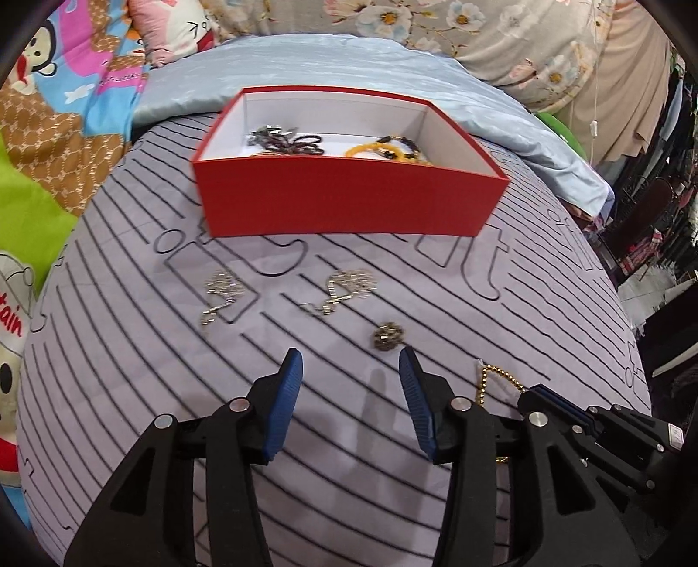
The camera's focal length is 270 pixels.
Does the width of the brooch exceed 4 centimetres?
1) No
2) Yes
1) No
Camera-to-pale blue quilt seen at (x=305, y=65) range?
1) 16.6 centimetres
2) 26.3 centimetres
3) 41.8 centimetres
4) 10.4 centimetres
3) 41.8 centimetres
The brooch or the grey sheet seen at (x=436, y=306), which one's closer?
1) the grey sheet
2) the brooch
2) the brooch
